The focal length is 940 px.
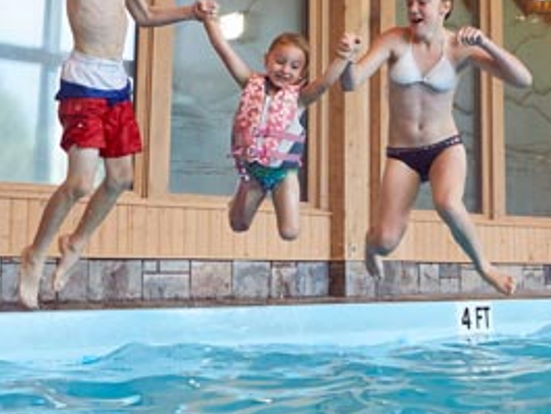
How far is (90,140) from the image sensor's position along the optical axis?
3.91m

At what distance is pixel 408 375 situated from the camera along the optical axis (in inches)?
119

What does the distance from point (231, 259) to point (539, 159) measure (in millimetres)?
3106

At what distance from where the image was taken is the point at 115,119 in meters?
4.01

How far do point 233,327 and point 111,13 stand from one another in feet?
4.73

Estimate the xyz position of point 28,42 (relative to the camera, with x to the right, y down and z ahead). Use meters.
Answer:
(-1.35, -0.91, 5.44)

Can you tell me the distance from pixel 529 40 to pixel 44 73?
4123 mm

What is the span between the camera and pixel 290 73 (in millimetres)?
3906

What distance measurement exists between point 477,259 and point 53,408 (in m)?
2.36

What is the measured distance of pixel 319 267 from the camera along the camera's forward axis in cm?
628

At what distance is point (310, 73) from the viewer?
6.46 m

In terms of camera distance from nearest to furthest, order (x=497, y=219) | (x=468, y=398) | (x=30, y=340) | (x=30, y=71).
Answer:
1. (x=468, y=398)
2. (x=30, y=340)
3. (x=30, y=71)
4. (x=497, y=219)

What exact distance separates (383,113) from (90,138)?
3.04 meters

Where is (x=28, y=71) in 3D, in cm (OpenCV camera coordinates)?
(-134, -75, 543)

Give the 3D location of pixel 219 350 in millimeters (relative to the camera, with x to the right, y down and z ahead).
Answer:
(-206, 551, 3691)

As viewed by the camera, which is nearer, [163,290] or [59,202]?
[59,202]

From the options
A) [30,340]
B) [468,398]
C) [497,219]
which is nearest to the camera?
[468,398]

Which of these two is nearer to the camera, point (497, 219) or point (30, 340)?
point (30, 340)

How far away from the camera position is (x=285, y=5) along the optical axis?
20.9 feet

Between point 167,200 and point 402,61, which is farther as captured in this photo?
point 167,200

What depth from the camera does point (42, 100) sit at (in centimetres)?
546

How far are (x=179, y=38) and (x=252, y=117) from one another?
7.09 feet

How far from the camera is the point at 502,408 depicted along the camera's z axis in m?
2.30
